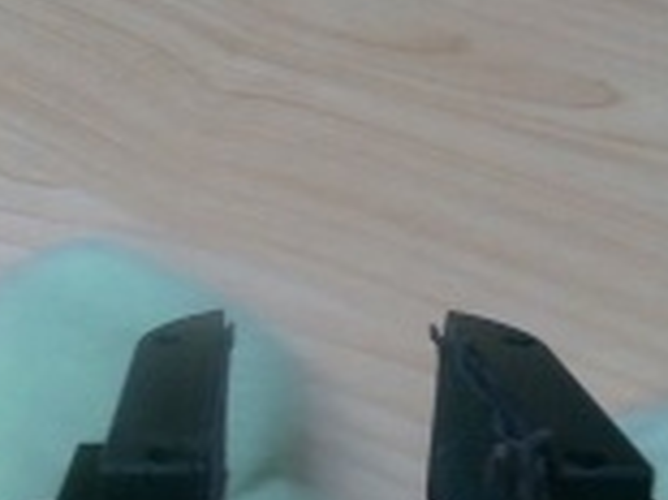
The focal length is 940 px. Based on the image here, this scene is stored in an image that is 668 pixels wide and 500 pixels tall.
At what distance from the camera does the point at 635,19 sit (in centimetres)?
27.4

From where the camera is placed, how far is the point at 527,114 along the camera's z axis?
0.810ft

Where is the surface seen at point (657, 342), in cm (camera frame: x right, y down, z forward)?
(6.7, 2.0, 20.3)

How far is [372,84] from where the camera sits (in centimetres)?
25.2

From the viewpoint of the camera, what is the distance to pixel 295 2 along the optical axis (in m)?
0.273

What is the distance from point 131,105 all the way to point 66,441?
11.3 centimetres

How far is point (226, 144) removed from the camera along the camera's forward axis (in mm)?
235

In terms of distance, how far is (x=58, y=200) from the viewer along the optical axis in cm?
22.1

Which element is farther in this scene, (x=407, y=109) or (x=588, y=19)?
(x=588, y=19)

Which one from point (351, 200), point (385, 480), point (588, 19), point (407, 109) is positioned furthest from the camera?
point (588, 19)

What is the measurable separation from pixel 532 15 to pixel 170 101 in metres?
0.104

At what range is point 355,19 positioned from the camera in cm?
26.9

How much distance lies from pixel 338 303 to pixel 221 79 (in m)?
0.079

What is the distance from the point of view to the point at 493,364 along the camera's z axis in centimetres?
8.9

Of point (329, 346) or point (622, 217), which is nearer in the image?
point (329, 346)

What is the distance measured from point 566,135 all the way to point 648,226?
3.3cm

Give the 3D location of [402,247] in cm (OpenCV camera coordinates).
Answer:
(1.5, 0.0, 21.6)
